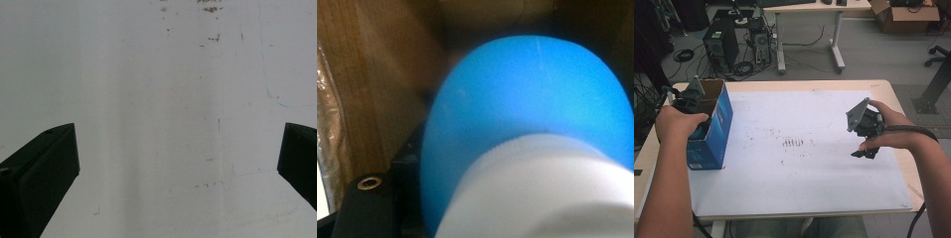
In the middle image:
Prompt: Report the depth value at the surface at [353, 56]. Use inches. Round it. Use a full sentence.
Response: The surface at [353, 56] appears at a camera distance of 3 in.

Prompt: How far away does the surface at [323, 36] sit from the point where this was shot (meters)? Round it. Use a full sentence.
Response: The surface at [323, 36] lies at roughly 0.06 m from the camera.

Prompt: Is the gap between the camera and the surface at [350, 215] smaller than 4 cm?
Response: no

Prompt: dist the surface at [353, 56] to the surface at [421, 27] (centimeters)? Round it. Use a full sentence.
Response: Taking depth into account, the surface at [353, 56] and the surface at [421, 27] are 8 cm apart.

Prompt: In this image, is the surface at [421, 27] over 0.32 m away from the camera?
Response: no

